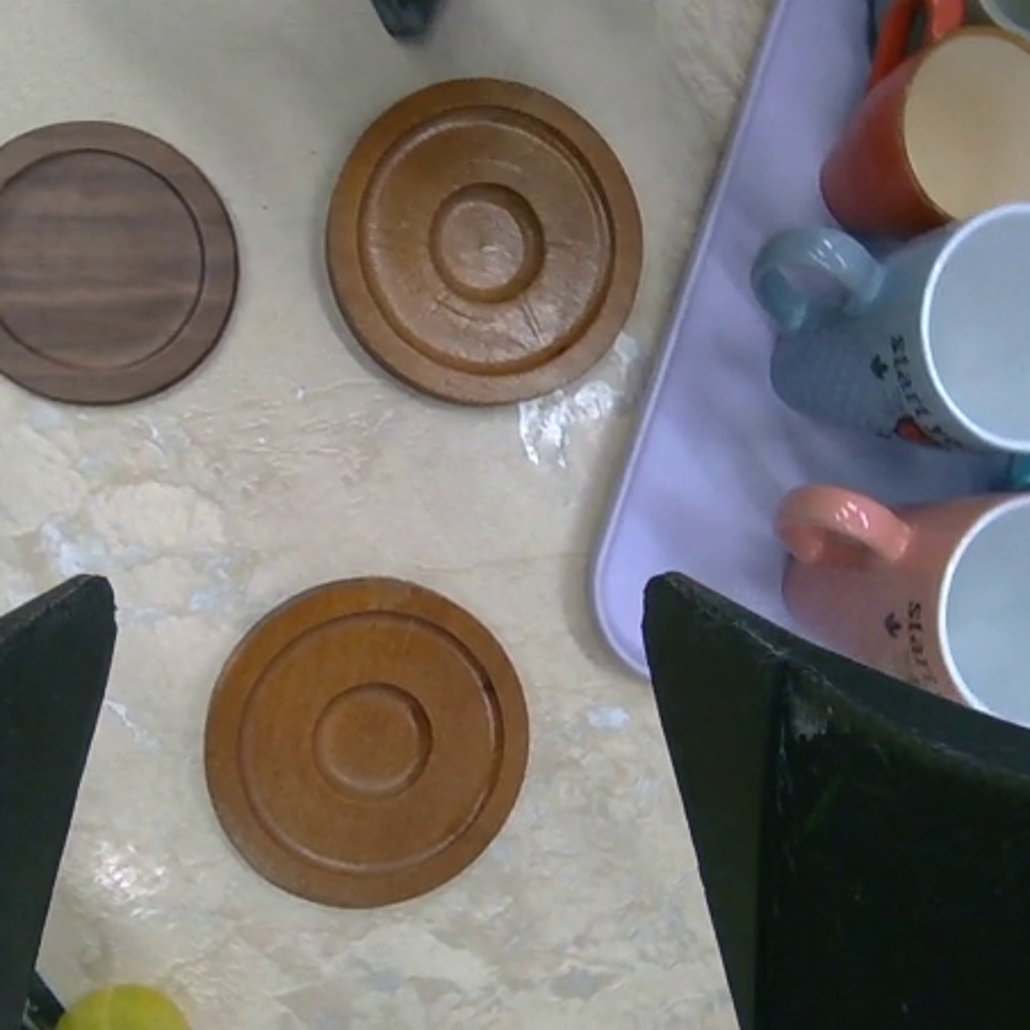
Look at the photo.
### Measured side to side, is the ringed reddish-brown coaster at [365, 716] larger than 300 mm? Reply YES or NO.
NO

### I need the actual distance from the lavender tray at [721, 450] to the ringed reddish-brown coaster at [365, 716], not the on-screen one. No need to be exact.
160 mm

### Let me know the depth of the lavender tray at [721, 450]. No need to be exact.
325 mm

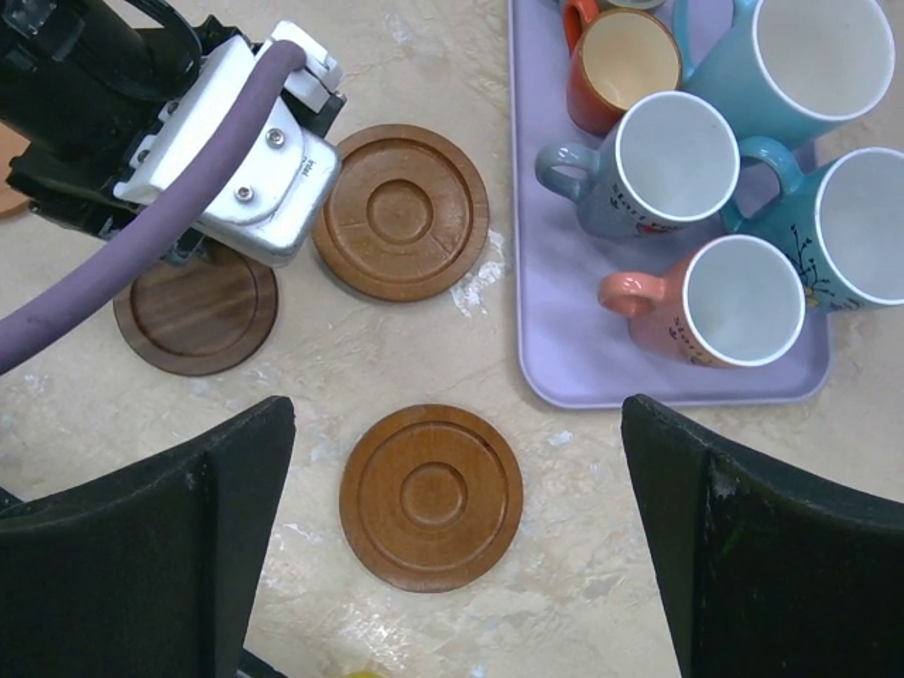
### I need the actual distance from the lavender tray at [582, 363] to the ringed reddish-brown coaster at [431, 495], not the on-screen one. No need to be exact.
125 mm

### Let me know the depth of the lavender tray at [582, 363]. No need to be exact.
356 mm

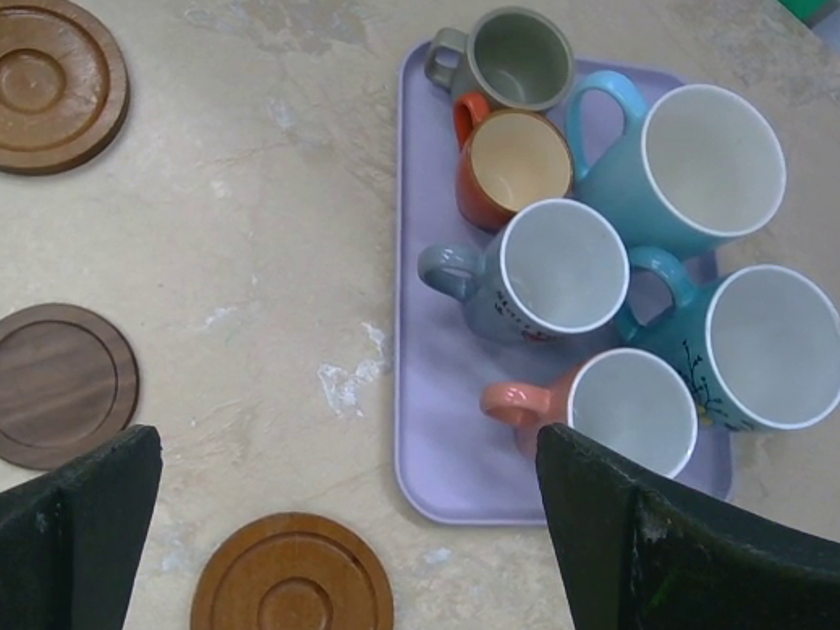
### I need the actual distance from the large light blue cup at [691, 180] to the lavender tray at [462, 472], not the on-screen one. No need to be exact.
214 mm

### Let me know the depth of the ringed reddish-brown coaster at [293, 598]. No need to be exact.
344 mm

